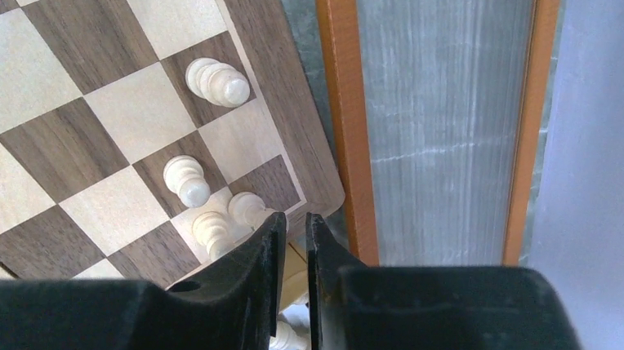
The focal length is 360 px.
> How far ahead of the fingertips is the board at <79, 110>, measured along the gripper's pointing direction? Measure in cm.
1.8 centimeters
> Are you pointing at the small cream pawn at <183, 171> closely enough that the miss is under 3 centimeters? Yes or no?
no
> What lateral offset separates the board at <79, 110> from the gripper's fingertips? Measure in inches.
left 3.1 inches
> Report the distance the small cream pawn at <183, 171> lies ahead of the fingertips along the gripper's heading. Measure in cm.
1.2 centimeters
